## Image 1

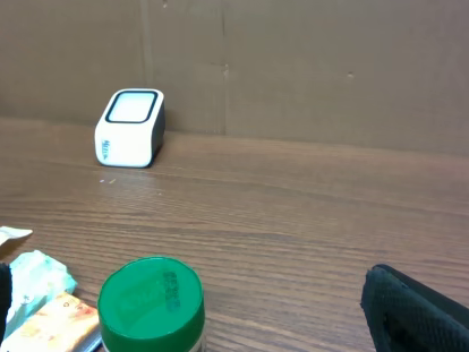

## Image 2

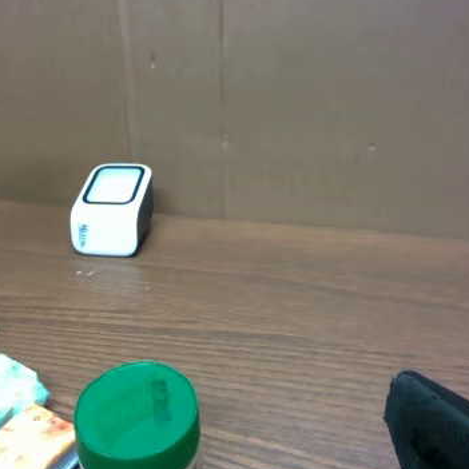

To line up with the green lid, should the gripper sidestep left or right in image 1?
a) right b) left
b
